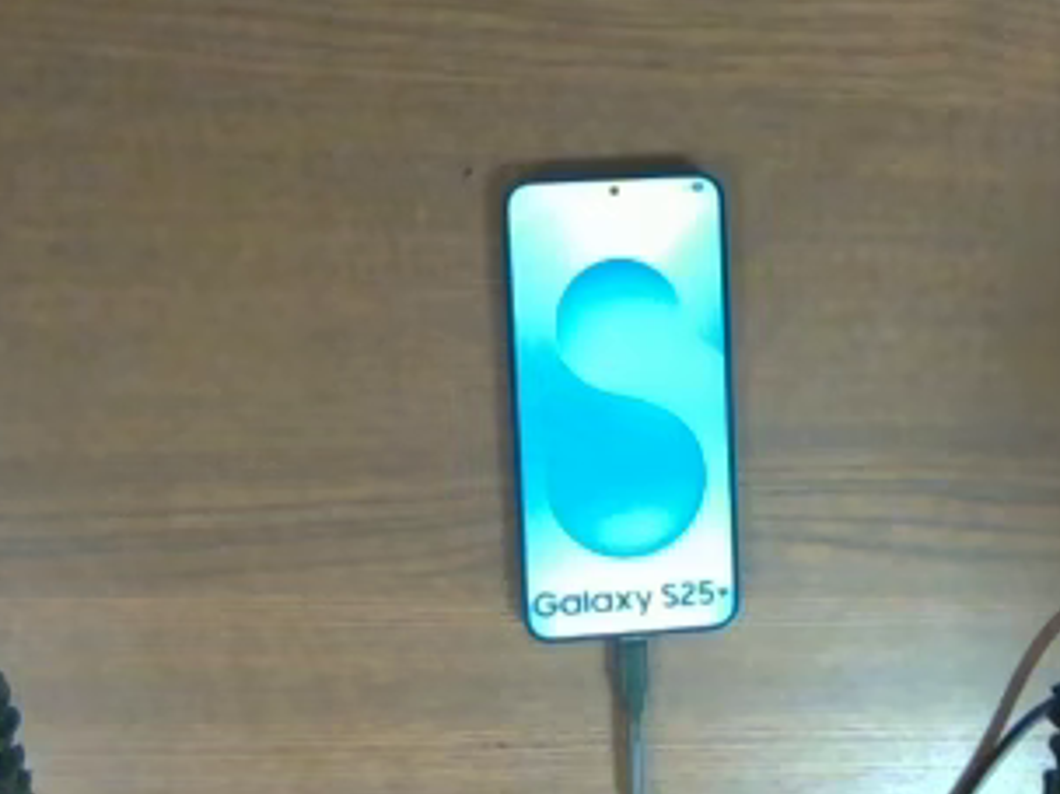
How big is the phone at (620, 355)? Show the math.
True span ≈ 15.7 cm
Opposite edges: (613, 179), (633, 633)
Apparent span = sqrt((633 - 613)^2 + (633 - 179)^2) = 454 px
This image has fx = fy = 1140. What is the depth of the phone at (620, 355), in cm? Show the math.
Distance = focal length * true span / apparent span = 1140 * 15.7 / 454 = 39.4 cm
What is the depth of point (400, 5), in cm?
38.2
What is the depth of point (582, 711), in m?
0.40
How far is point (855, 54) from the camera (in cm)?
40.0
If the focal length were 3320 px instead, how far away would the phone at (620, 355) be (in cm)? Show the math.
Distance = focal length * true span / apparent span = 3320 * 15.7 / 454 = 114.8 cm
